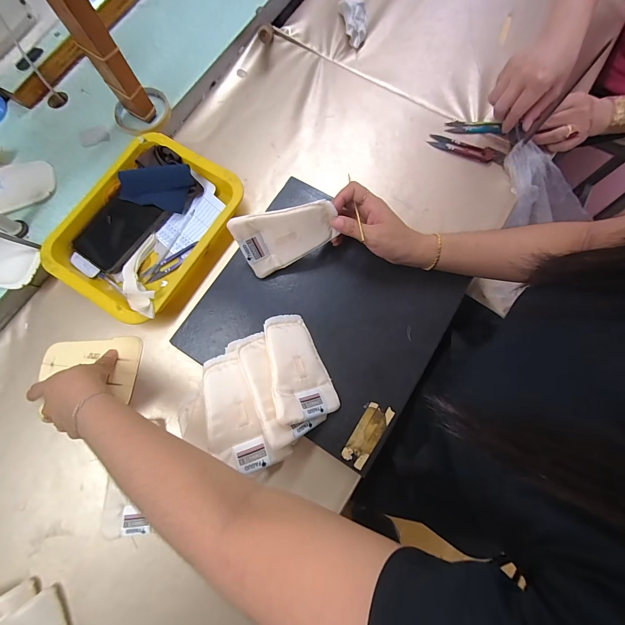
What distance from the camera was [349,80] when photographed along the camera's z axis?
533 mm

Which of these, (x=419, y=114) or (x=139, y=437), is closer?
(x=139, y=437)

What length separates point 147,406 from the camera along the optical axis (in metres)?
0.425

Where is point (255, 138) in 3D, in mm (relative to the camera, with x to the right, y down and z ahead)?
(-94, -285, 504)

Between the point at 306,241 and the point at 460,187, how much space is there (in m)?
0.277

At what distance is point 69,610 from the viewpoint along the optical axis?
0.377 m

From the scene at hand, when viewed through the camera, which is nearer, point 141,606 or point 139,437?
point 139,437

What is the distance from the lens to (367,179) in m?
0.494

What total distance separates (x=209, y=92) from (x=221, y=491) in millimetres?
598

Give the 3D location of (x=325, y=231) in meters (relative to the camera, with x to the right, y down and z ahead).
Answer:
(0.017, -0.104, 0.395)

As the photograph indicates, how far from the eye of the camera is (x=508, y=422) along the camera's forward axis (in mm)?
217

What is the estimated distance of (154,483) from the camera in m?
0.243

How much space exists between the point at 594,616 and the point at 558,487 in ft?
0.194

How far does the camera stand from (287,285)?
1.422 feet

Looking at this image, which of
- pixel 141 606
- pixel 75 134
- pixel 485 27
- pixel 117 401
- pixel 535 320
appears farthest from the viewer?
pixel 485 27

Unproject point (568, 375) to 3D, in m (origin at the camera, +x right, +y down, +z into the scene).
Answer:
(0.171, 0.042, 0.210)

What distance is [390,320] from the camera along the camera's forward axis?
431 millimetres

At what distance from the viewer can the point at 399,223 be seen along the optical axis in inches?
15.07

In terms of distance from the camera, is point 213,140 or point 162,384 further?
point 213,140

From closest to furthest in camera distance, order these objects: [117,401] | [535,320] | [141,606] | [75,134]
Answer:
[535,320] → [117,401] → [141,606] → [75,134]

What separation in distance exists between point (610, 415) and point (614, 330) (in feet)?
0.207

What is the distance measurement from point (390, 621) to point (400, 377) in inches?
10.97

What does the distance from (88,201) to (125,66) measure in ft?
0.614
